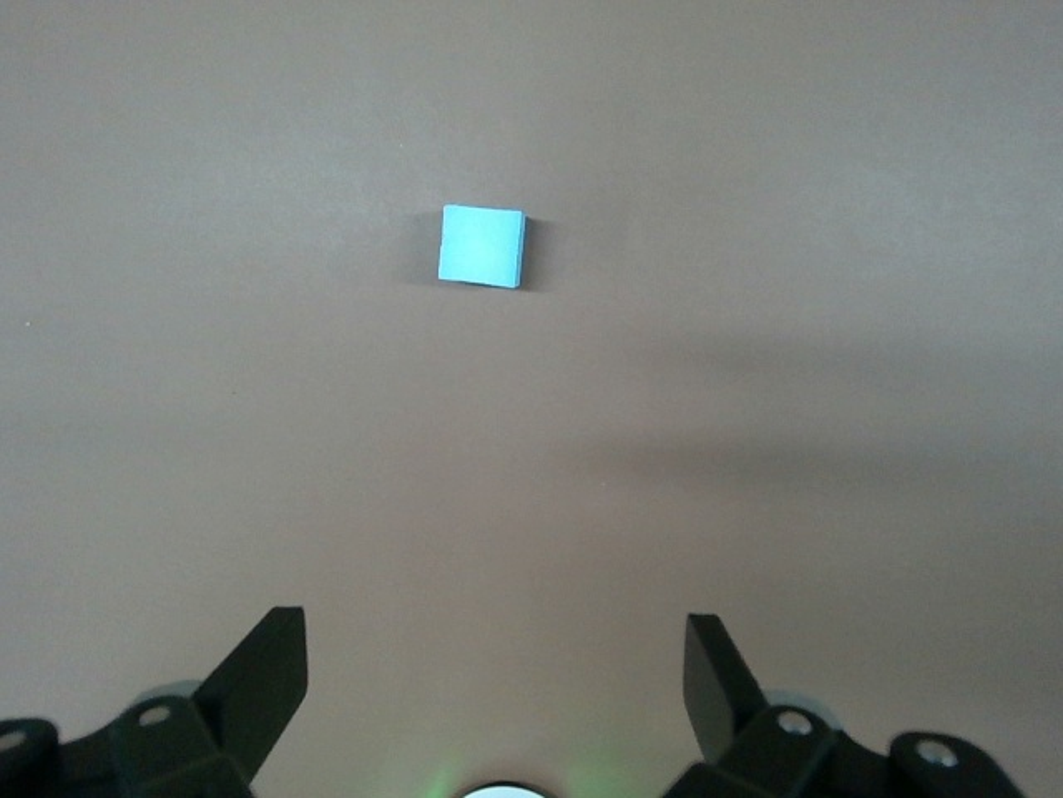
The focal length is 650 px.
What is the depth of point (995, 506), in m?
0.594
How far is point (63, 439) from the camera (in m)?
0.610
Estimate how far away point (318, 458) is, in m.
0.605
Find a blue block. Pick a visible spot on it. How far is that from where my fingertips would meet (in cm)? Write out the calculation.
Where the fingertips would meet: at (496, 649), depth ~ 16.4 cm
Blue block: at (482, 248), depth ~ 50.2 cm
Forward = object depth - fingertip depth = 50.2 - 16.4 = 33.8 cm
Right of the fingertips ~ -3.2 cm
Down from the fingertips ~ -18.5 cm
Total distance = sqrt(forward**2 + right**2 + down**2) = sqrt(33.8**2 + (-3.2)**2 + (-18.5)**2) = 38.7 cm
